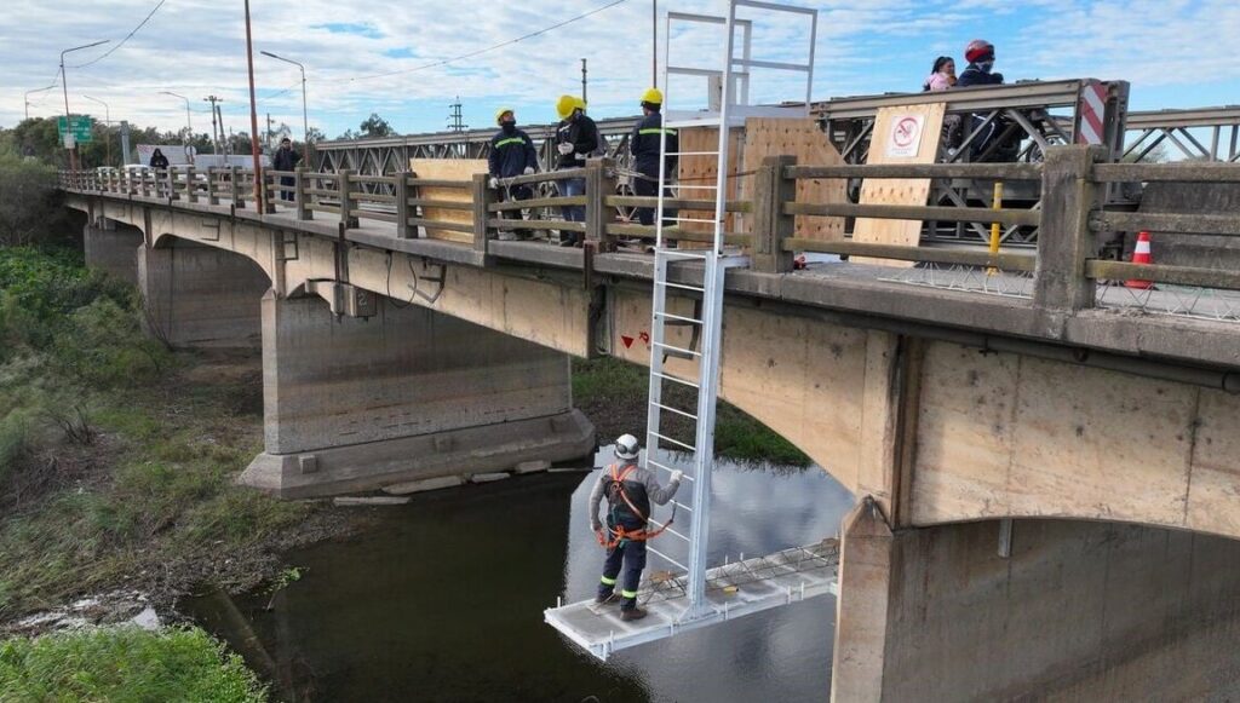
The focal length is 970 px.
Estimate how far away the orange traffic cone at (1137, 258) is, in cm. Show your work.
Edges: (1140, 231), (1140, 289)
Physical size ≈ 32.4 cm
Size in pixels = 289 - 231 = 58 px
Depth = focal length · physical size / size in pixels = 970 · 32.4 / 58 = 541.9 cm
